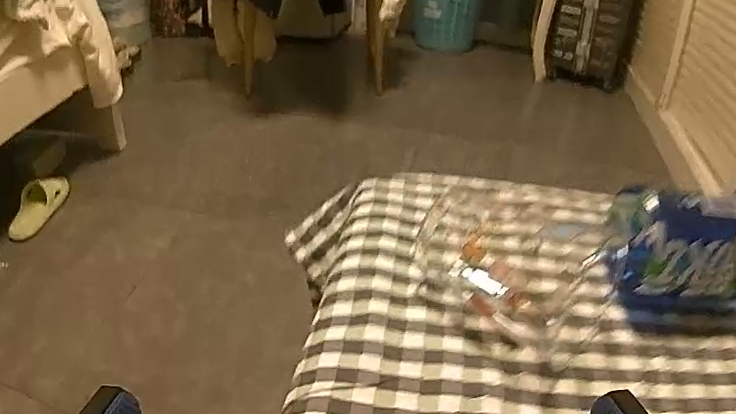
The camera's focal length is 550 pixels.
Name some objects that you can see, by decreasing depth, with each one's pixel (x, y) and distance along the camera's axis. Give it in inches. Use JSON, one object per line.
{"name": "slipper", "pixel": [41, 198], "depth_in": 48.0}
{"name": "clear plastic container", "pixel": [526, 267], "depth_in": 12.8}

